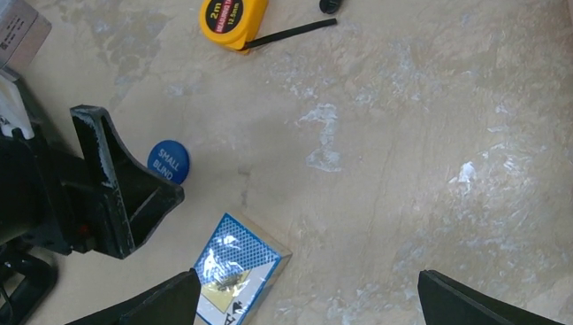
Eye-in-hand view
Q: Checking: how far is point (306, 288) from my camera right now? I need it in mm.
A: 319 millimetres
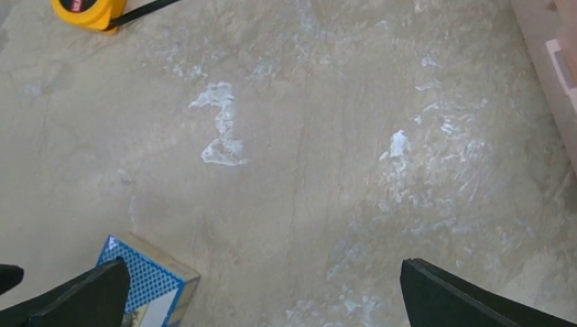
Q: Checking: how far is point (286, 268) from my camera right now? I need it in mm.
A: 306 millimetres
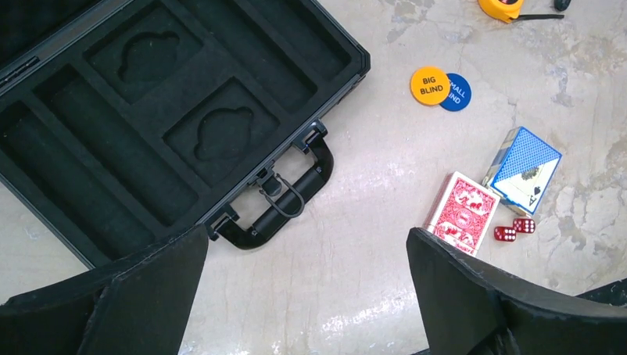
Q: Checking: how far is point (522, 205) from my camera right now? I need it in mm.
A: 392 millimetres
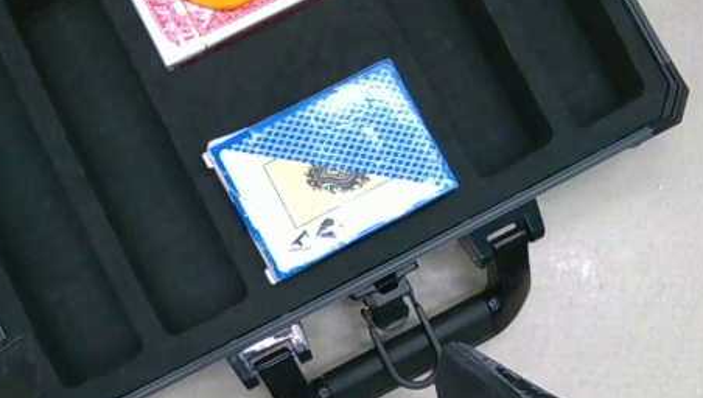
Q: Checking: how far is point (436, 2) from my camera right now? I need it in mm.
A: 346 millimetres
